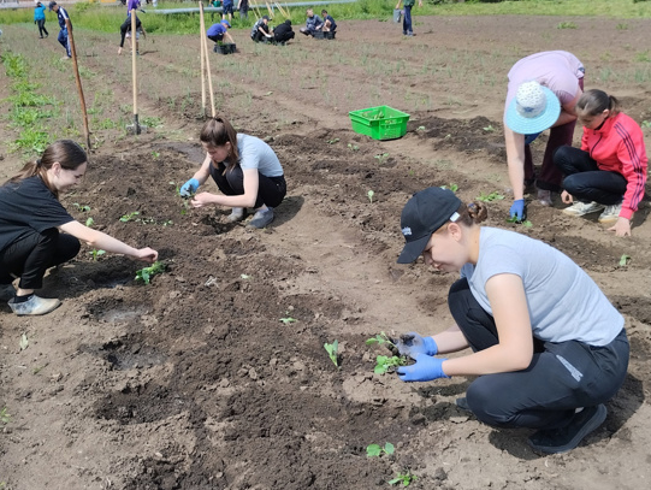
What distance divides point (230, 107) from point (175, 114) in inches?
35.9

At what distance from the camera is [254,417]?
10.5 ft

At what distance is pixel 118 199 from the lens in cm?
608

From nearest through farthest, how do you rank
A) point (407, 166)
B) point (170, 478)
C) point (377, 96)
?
point (170, 478) → point (407, 166) → point (377, 96)

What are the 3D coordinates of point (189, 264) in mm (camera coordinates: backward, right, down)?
(-4828, -941, 133)

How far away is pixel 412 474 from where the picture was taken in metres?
2.82

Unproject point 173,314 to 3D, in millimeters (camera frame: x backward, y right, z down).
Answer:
(-4141, -901, 415)

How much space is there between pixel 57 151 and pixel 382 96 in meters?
7.33

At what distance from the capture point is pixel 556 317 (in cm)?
270

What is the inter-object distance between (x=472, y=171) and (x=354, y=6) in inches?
981

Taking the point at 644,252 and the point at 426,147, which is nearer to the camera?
the point at 644,252

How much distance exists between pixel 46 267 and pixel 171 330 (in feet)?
3.13

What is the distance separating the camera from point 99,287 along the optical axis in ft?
15.2

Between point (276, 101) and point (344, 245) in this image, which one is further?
point (276, 101)

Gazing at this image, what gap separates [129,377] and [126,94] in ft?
30.3

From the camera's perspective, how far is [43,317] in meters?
4.23

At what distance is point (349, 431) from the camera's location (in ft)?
10.2

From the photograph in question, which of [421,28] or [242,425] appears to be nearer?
[242,425]

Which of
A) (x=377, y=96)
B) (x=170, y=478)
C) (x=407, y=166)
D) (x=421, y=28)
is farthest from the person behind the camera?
(x=421, y=28)

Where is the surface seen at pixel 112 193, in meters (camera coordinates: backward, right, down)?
(-6.24, -1.91, -0.46)

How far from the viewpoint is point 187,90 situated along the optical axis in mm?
11728

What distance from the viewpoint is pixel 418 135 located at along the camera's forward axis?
8071 mm

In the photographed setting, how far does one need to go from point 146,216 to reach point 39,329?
178cm
